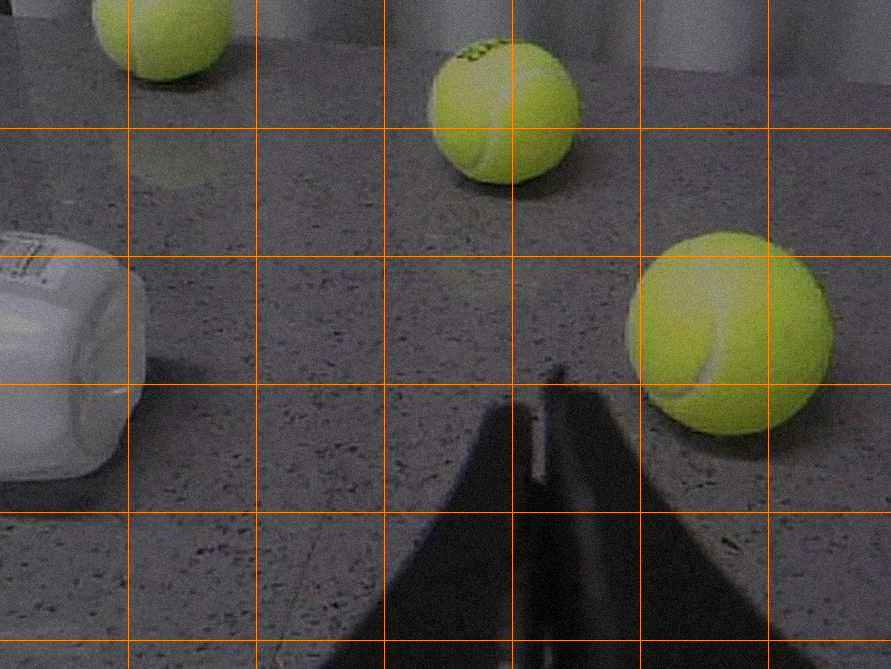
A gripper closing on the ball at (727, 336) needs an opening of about 2.6 inches.
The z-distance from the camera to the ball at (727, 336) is 14.4 inches.
